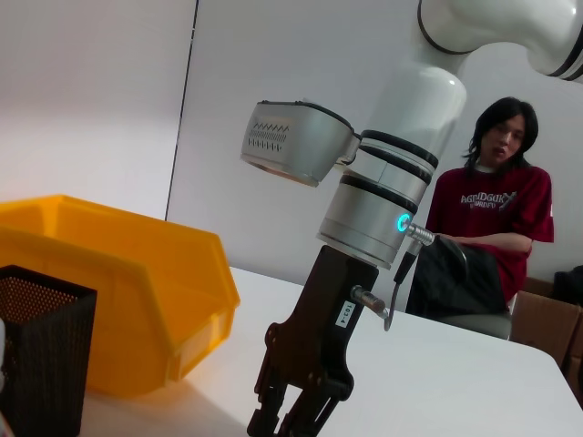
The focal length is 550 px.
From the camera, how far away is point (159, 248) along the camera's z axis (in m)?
0.551

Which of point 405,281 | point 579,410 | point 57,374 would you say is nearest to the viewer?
point 57,374

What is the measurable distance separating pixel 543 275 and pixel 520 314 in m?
0.370

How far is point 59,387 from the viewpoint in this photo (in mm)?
360

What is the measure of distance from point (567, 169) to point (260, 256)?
2378mm

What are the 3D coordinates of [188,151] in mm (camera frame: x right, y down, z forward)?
(-153, -110, 871)

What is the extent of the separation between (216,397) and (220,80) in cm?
51.4

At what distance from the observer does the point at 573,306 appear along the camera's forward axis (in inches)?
101.67

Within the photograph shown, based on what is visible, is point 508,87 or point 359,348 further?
point 508,87

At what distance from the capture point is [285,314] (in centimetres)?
70.4

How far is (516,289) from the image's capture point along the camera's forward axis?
2154 mm

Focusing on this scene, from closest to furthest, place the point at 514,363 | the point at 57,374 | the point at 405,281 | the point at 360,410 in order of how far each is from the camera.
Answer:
the point at 57,374
the point at 360,410
the point at 514,363
the point at 405,281

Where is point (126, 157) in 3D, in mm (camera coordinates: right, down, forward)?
(-210, -84, 735)

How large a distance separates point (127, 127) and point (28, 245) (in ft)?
1.042

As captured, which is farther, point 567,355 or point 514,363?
point 567,355

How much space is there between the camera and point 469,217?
2.369 meters

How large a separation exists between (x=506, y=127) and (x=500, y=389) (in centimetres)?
179.8

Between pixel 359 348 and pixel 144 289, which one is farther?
pixel 359 348

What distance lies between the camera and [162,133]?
81.9 centimetres

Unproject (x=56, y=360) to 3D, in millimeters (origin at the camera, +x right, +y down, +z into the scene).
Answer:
(-143, 87, 349)

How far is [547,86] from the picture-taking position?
105.64 inches

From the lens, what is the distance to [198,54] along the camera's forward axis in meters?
0.841

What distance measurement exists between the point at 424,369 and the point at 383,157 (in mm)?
351
